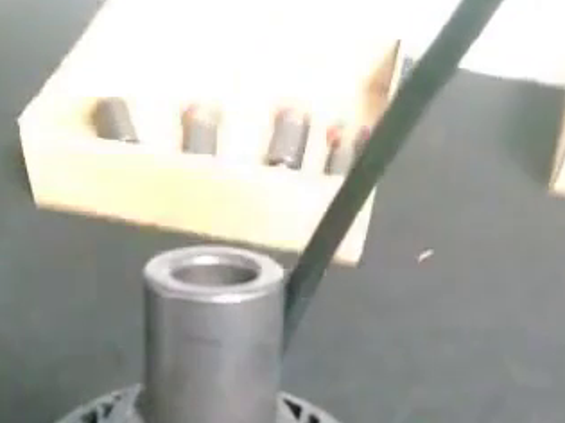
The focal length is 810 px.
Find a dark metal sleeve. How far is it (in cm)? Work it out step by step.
Position in the image: (214, 298)
Edge pixels: (146, 384), (279, 388)
Size in pixels = √((279 - 146)² + (388 - 384)²) = 133 px
Actual size ≈ 2.0 cm
Depth = focal length × actual size / size in pixels = 810 × 2.0 / 133 = 12.2 cm
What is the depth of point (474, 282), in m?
0.369
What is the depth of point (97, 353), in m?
0.325
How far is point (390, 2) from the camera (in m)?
0.451
